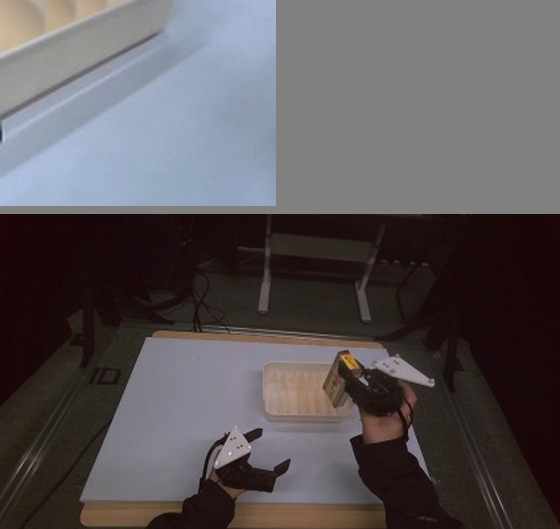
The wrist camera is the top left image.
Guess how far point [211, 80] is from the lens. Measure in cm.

31.4 centimeters

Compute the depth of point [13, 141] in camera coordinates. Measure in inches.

9.8 inches

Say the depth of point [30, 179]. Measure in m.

0.234 meters

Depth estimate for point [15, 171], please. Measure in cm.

23.6 centimeters

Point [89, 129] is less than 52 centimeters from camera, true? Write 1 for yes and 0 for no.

1

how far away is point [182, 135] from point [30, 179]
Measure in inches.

3.5 inches

